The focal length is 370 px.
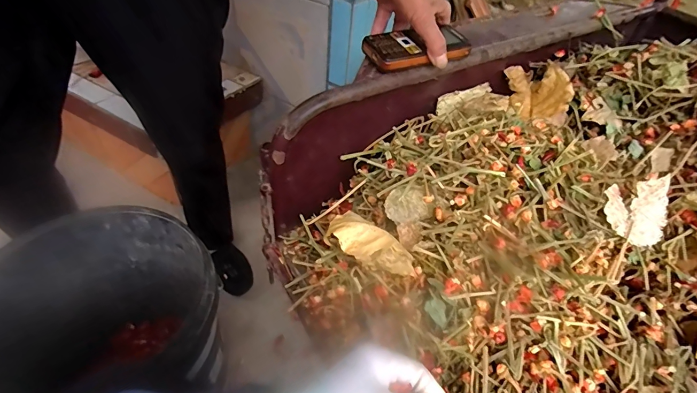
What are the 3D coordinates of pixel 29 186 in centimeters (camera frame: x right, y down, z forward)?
(-44.6, -1.5, 52.3)

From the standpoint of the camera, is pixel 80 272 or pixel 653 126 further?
pixel 80 272

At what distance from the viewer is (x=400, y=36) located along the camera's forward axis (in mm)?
445

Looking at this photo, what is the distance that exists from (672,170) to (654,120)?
0.251 ft

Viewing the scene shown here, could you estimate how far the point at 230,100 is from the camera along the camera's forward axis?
99.9 cm

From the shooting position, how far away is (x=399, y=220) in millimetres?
430

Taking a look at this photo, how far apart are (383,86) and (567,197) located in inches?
9.36

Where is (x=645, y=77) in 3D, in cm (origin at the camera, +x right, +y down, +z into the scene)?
(42.0, -16.7, 52.8)

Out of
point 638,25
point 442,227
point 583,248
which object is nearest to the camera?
point 583,248

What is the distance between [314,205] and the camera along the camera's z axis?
511mm

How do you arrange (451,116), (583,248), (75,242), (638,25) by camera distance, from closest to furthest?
(583,248), (451,116), (75,242), (638,25)

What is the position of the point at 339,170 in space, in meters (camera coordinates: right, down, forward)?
(-0.012, -0.034, 0.487)

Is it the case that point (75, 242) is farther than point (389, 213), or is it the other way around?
point (75, 242)

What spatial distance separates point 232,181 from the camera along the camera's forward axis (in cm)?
108.5

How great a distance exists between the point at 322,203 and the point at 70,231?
1.309 ft

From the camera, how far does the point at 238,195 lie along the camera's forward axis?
1047mm

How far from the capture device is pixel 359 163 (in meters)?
0.50

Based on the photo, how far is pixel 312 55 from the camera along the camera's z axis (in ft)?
3.19

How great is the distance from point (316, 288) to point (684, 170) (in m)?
0.49

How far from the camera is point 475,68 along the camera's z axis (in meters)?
0.56

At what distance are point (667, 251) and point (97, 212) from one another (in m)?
0.77

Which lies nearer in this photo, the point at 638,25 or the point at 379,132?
the point at 379,132

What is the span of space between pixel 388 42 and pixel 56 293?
2.199 ft
